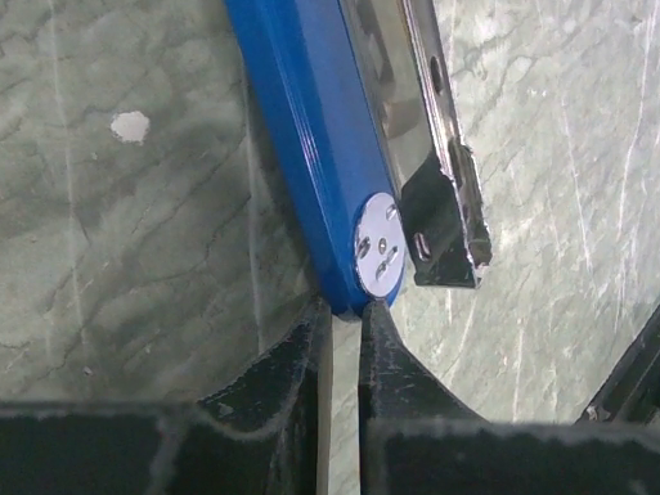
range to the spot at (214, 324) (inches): 5.4
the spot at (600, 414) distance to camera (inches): 11.5
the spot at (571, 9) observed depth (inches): 8.4
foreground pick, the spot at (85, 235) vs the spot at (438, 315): spot at (85, 235)
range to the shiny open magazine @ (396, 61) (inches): 4.9
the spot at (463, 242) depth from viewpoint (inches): 5.3
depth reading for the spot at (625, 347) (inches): 12.3
